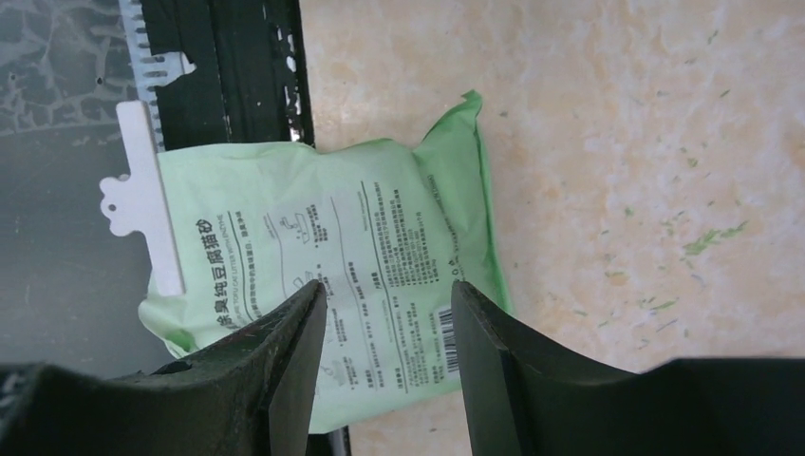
From the camera's view, which side of the gripper, right or left, is opposite the side the white clip is on? Return JSON.
Answer: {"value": "right"}
Which way should the gripper move sideways to bump into the white clip, left or right, from the camera's view? Return JSON.
Answer: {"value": "left"}
